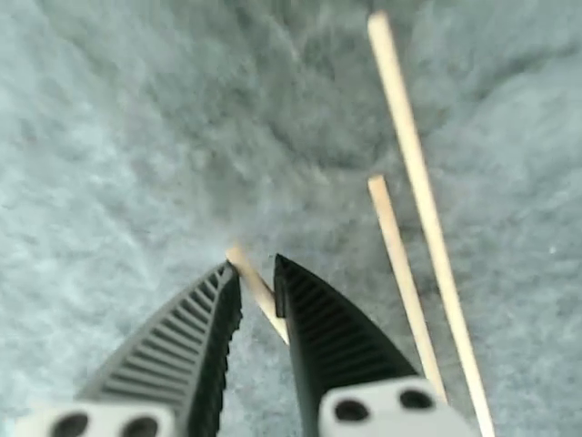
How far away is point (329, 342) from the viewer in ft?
0.305

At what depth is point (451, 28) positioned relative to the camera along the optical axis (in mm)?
115

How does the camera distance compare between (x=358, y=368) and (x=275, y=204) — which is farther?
(x=275, y=204)

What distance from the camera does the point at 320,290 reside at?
0.362 ft

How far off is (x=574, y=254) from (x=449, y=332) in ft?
0.168

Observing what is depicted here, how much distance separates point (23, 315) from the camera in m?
0.157

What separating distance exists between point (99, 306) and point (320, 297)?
0.093 m

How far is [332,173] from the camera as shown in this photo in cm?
13.4

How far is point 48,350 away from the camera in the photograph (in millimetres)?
163

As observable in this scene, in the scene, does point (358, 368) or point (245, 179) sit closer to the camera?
point (358, 368)

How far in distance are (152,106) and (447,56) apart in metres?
0.089

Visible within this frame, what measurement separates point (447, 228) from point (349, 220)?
0.110 ft

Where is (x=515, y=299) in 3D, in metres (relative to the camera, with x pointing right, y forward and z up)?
(0.082, 0.151, -0.029)

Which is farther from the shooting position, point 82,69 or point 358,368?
point 82,69

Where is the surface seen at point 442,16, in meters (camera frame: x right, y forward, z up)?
(0.042, 0.114, 0.057)

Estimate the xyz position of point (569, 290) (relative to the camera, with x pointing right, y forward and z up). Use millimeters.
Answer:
(102, 149, -25)

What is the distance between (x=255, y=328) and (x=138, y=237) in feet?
0.181

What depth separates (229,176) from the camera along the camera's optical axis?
13.4cm

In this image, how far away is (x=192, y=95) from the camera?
0.125 m

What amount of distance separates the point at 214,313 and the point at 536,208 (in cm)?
11.1

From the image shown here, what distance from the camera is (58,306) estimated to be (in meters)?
0.155
